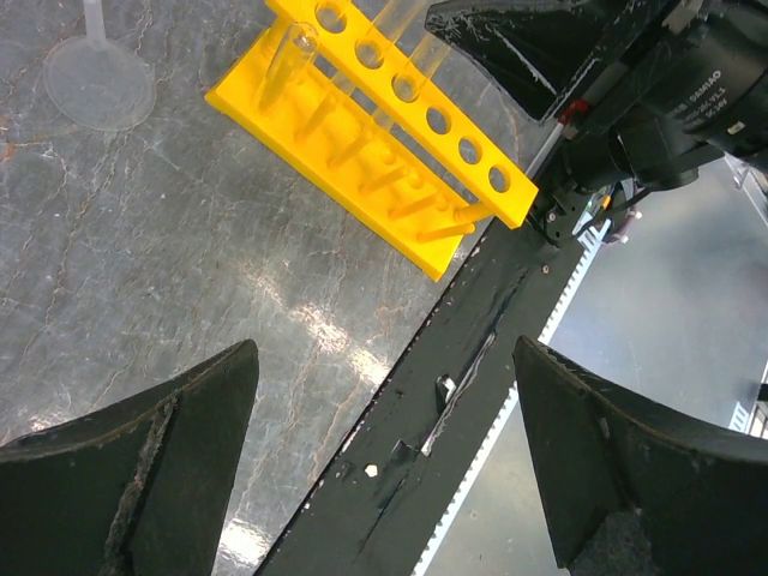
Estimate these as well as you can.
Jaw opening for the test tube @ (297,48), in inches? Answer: 0.7 in.
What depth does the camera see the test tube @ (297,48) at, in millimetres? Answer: 280 mm.
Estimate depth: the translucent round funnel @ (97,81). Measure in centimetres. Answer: 30.9 cm.
